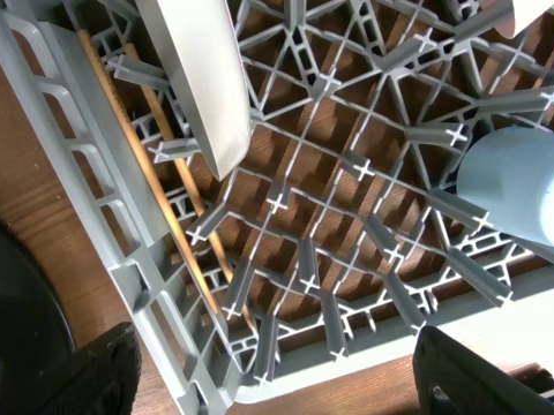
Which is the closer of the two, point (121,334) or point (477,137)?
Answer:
point (121,334)
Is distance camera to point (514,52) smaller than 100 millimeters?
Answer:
Nope
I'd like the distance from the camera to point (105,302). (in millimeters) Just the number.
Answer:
342
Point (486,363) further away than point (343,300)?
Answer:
Nope
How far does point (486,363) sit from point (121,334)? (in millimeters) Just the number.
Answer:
77
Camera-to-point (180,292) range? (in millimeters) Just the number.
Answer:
299
